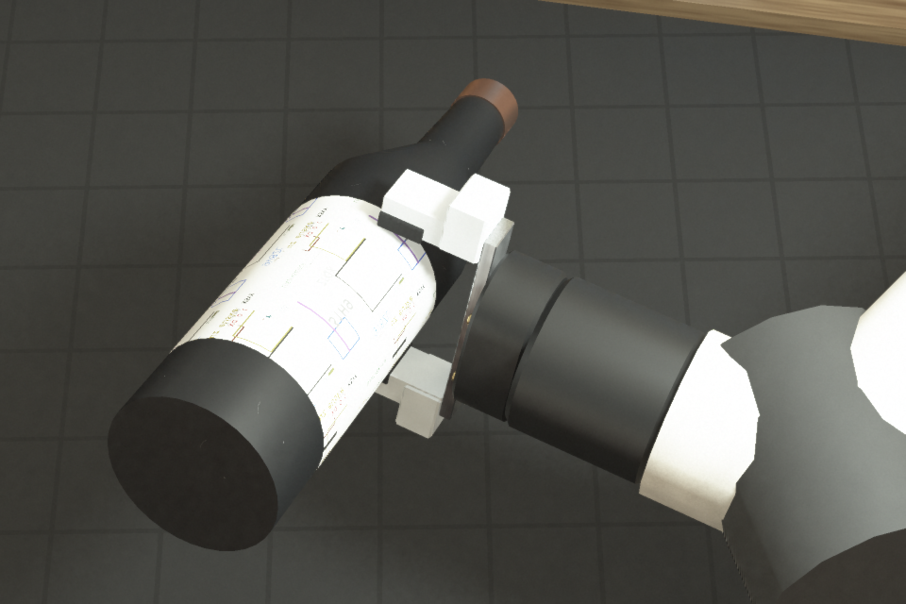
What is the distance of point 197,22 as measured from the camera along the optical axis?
4.089 ft

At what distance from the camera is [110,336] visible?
1120 millimetres

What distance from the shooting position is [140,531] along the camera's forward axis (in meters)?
1.053

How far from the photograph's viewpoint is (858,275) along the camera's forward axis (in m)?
1.143

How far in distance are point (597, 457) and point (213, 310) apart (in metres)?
0.174

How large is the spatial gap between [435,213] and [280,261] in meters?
0.068

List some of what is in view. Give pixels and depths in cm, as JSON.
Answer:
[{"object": "bottle", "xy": [296, 343], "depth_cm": 86.1}]

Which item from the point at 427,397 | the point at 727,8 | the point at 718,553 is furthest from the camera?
the point at 727,8

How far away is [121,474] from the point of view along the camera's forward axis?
2.834 ft

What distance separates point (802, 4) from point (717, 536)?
34.6cm

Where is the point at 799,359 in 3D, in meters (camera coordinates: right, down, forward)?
(0.143, 0.024, 0.890)

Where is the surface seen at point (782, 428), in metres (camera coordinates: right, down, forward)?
(0.134, 0.052, 0.878)

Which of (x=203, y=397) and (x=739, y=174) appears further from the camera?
(x=739, y=174)

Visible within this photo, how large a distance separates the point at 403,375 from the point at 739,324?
0.231 metres

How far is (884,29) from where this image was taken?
1229 mm

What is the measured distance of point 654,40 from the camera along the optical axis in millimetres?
1239

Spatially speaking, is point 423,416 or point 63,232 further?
point 63,232

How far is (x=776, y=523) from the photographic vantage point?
2.845 feet
